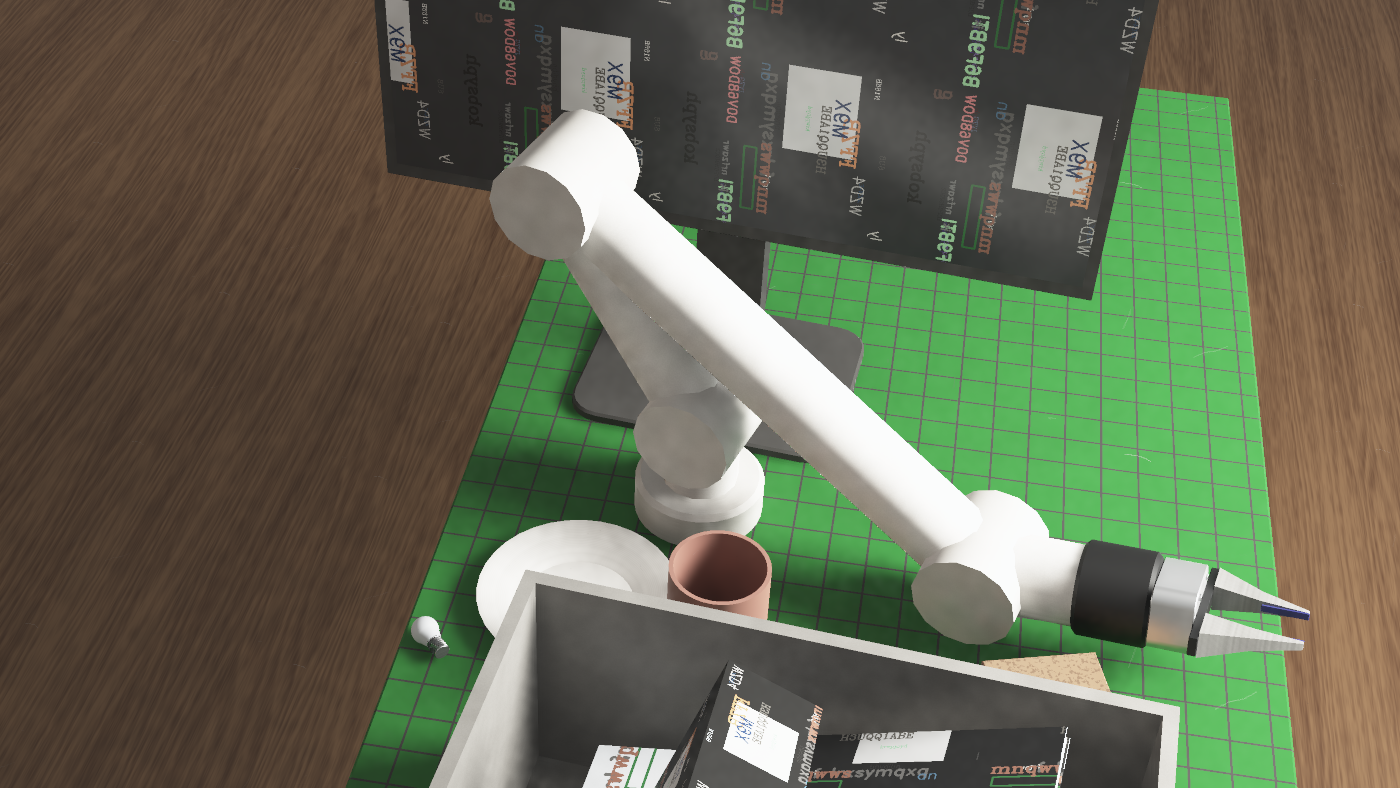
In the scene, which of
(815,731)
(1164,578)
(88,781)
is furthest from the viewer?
(88,781)

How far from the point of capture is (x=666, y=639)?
116.1 cm

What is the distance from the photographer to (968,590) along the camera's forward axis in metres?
1.298

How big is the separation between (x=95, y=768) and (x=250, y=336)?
0.825 m

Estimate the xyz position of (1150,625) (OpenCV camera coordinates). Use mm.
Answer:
(302, 155, 1268)

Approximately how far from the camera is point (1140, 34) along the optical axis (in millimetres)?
1285

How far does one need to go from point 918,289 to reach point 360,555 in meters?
1.127

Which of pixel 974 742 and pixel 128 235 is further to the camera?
pixel 128 235

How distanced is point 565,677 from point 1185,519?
54.0 cm

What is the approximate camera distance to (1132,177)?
183.1cm

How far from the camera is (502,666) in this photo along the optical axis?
111.3 centimetres

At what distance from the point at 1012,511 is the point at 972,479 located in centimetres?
16.7

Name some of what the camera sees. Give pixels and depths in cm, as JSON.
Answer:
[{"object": "monitor", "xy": [796, 131], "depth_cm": 140.0}]

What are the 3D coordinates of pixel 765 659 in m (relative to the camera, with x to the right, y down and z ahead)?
(0.040, 0.162, 1.150)

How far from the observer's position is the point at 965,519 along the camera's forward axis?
131.2 cm

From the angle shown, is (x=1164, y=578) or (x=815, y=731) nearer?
(x=815, y=731)

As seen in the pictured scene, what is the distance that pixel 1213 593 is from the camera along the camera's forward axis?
4.274ft

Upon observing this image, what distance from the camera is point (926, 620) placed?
133.4 centimetres
